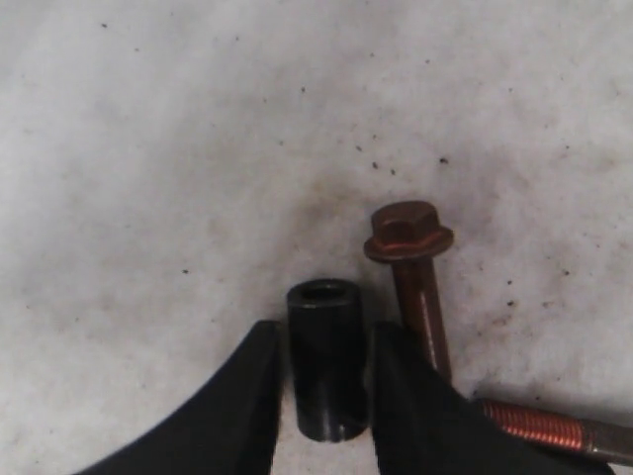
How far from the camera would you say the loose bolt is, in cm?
11.1
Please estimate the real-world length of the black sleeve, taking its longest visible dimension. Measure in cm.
3.7
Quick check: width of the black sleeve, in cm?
1.7
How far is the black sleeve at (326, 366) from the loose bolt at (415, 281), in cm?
2.8
